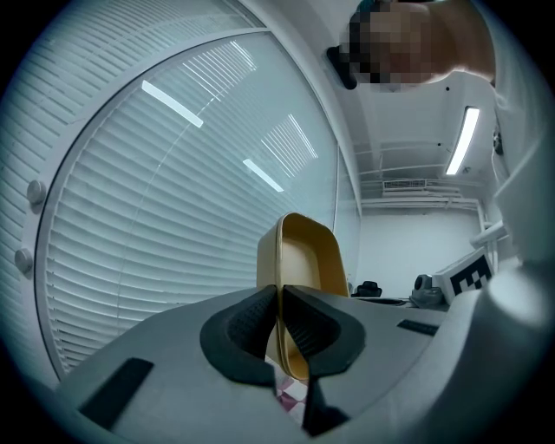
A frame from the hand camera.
Operator: Need to know if the point at (359, 231) is further from the camera than the container located at (306, 257).
Robot: yes
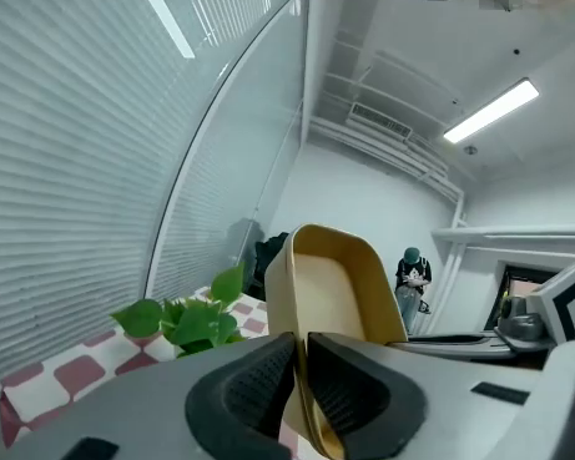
Operator: Need to know if the point at (196, 216) is further from the camera than the point at (157, 136).
Robot: yes
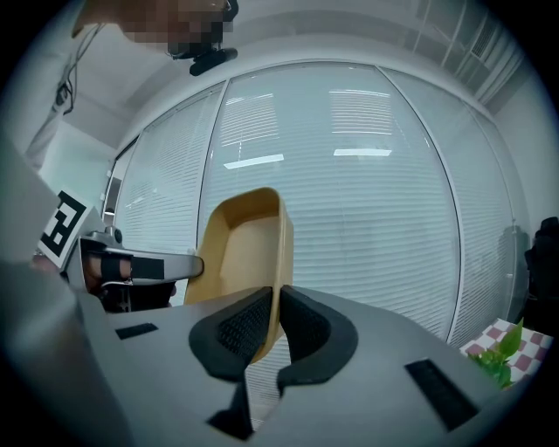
Operator: Need to know if the point at (176, 121) is further from the camera than the container located at (244, 248).
Robot: yes
